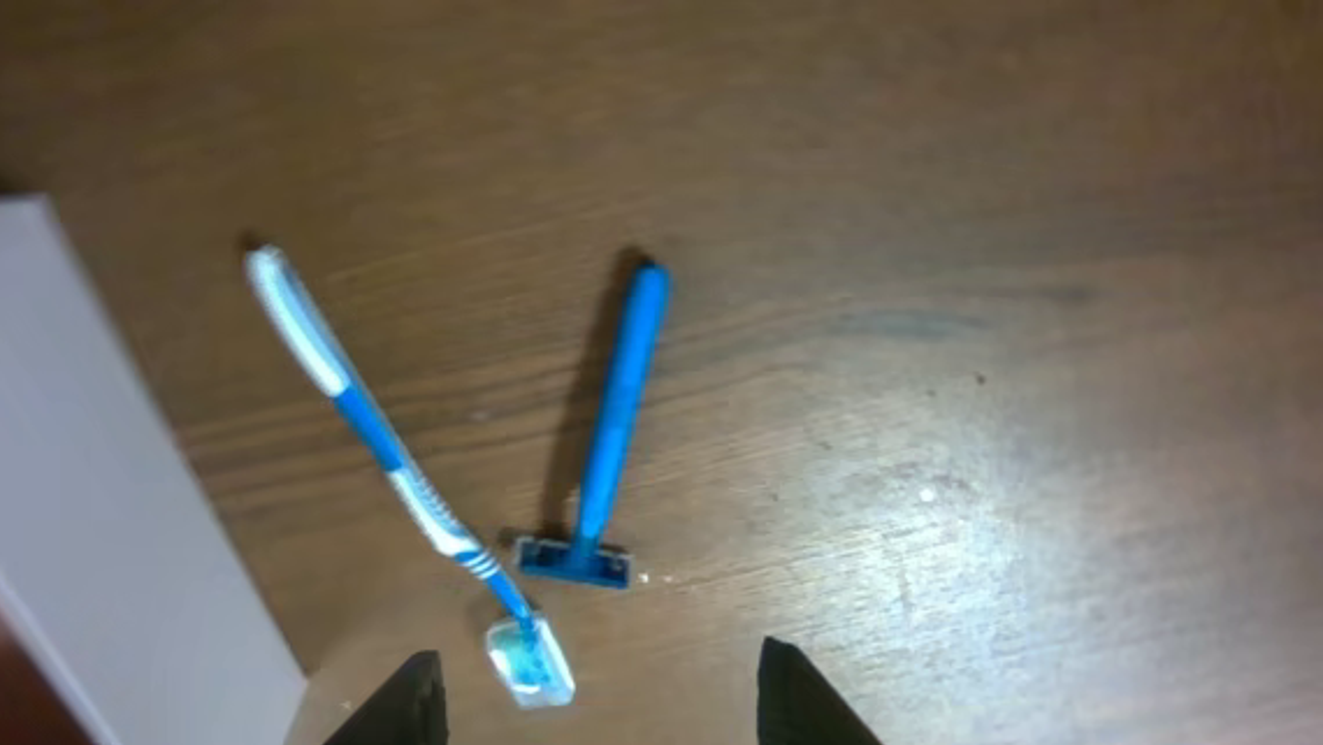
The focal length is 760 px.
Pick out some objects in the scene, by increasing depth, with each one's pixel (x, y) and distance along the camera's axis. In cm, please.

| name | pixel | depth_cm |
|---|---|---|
| blue razor | [583, 558] | 26.5 |
| blue and white toothbrush | [525, 653] | 28.3 |

